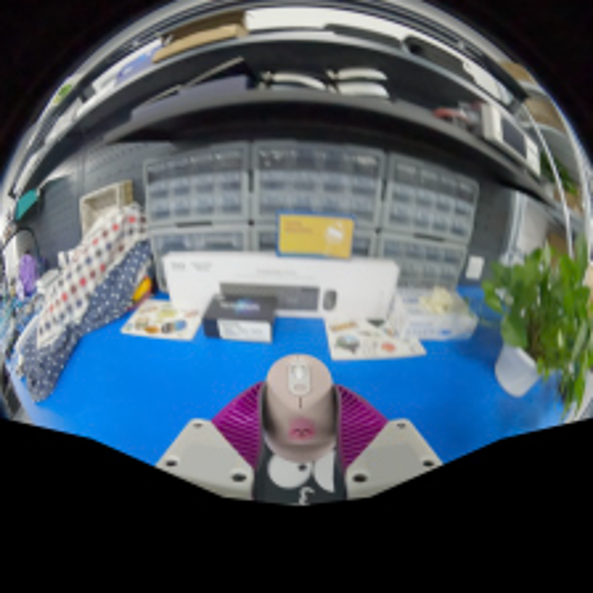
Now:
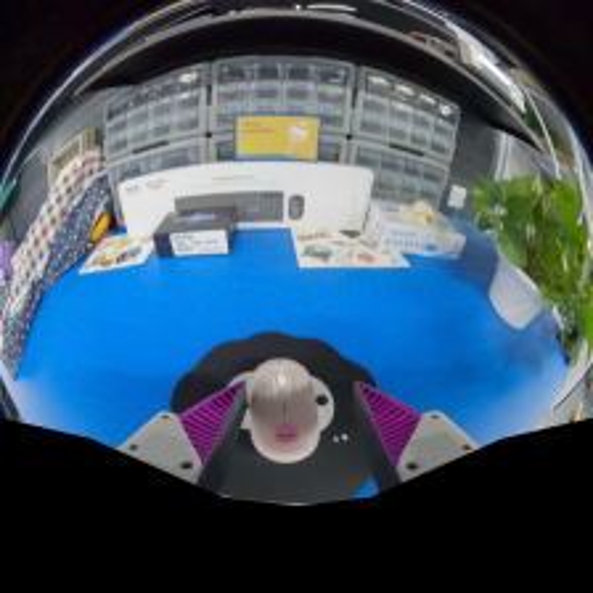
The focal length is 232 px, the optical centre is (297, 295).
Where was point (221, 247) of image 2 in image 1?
[264, 337]
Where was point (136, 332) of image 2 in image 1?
[190, 405]
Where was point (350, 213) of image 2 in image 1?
[377, 304]
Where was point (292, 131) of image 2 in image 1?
[329, 231]
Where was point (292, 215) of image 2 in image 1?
[326, 307]
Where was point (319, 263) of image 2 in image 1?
[348, 355]
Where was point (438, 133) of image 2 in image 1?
[458, 216]
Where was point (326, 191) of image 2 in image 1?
[357, 286]
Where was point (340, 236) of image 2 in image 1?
[367, 326]
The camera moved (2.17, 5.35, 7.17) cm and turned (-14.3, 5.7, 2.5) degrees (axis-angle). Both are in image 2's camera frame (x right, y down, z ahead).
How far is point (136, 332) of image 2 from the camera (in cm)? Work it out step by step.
In image 1: (190, 405)
Lens distortion: too large to triangulate
Estimated depth ~ 25.3 cm
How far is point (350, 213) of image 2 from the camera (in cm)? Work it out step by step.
In image 1: (377, 304)
Lens distortion: too large to triangulate
Estimated depth ~ 45.5 cm
